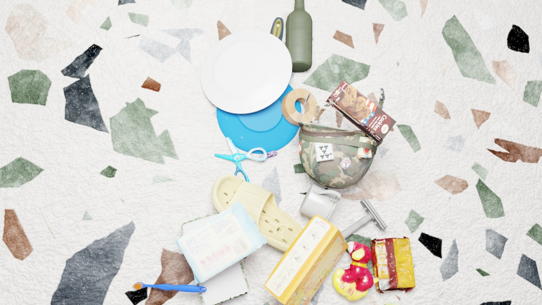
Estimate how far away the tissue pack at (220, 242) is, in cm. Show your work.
Edge pixels: (186, 261), (253, 221)
Actual size across the line of sight ≈ 17.2 cm
Size in the image = √((253 − 186)² + (261 − 221)²) = 78 px
Focal length ≈ 390 px
Distance from the camera = focal length × actual size / size in the image = 390 × 17.2 / 78 = 86.0 cm
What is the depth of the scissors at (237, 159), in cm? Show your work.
Edge pixels: (226, 137), (262, 161)
Actual size across the line of sight ≈ 11.1 cm
Size in the image = √((262 − 226)² + (161 − 137)²) = 43 px
Distance from the camera = focal length × actual size / size in the image = 390 × 11.1 / 43 = 100.7 cm
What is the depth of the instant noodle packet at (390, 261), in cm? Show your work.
Edge pixels: (392, 238), (392, 290)
Actual size across the line of sight ≈ 12.9 cm
Size in the image = 290 − 238 = 52 px
Distance from the camera = focal length × actual size / size in the image = 390 × 12.9 / 52 = 96.8 cm
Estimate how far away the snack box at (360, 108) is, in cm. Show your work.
Edge pixels: (334, 90), (388, 131)
Actual size across the line of sight ≈ 14.4 cm
Size in the image = √((388 − 334)² + (131 − 90)²) = 68 px
Distance from the camera = focal length × actual size / size in the image = 390 × 14.4 / 68 = 82.6 cm
